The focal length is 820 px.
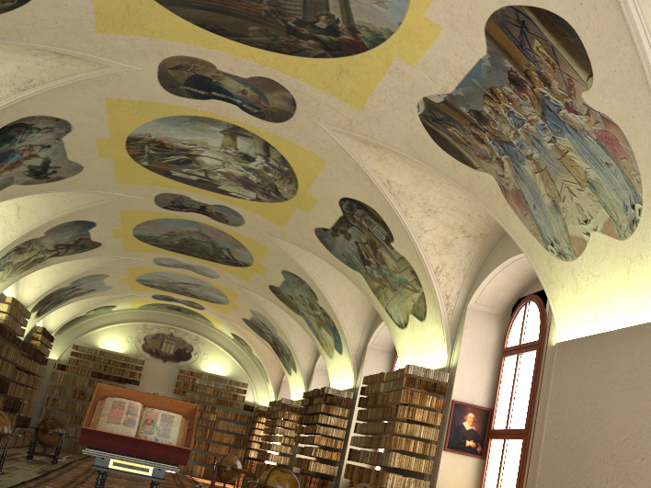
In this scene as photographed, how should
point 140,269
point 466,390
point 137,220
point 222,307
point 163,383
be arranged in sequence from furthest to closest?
point 163,383 → point 222,307 → point 140,269 → point 137,220 → point 466,390

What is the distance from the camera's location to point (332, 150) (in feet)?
50.0

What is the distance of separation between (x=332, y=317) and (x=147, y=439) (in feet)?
49.1

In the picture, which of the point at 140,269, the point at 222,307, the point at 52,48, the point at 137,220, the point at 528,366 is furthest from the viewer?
the point at 222,307

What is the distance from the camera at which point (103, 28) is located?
12.6 metres

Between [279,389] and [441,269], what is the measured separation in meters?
24.0

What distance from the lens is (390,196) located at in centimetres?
1545

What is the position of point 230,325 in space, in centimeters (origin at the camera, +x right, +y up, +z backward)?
(-442, -381, -3790)

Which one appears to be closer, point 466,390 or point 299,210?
point 466,390

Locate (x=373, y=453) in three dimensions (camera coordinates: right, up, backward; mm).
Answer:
(1017, -4422, -16966)

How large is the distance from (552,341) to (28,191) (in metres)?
12.8

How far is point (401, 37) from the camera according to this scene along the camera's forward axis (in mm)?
10999

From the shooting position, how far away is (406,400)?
15661mm

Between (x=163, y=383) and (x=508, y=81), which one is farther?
(x=163, y=383)

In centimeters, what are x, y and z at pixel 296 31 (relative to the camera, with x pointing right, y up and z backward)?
(-41, 305, -1195)

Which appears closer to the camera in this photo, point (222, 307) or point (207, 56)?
point (207, 56)

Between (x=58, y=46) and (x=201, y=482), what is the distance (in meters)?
24.2

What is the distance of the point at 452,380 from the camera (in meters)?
16.0

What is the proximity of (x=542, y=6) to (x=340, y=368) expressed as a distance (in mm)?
17741

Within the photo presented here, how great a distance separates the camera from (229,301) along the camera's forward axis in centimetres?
3297

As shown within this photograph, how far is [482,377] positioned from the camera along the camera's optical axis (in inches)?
633

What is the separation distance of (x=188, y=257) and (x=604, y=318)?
19.1 meters

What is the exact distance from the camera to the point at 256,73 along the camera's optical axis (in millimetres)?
13578
